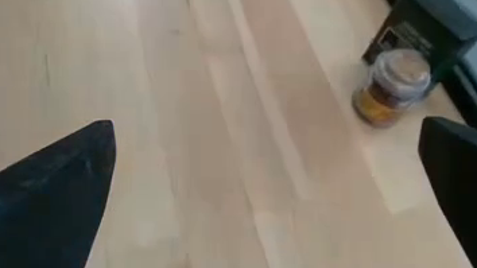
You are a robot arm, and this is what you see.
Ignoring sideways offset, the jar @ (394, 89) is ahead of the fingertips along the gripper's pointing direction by 18.6cm.
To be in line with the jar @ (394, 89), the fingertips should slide 11.0cm right.
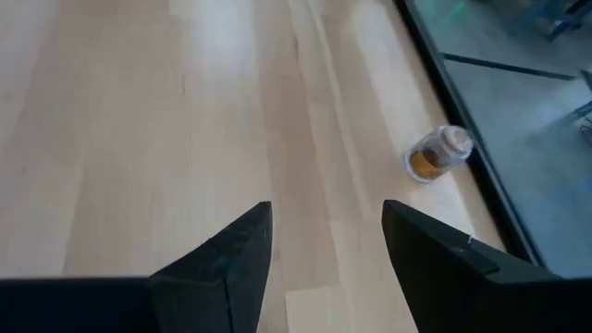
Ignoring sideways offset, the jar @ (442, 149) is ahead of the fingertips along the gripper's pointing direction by 17.6cm.
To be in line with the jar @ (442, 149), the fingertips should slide 12.9cm right.
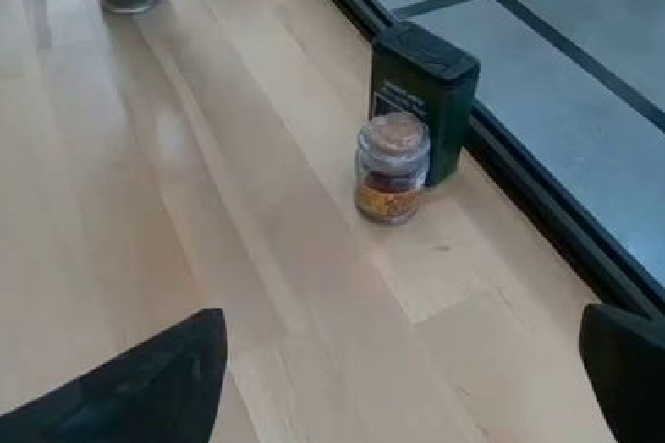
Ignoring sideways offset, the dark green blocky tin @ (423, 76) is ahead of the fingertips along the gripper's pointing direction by 21.0cm.
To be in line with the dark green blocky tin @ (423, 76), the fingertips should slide 3.1cm right.
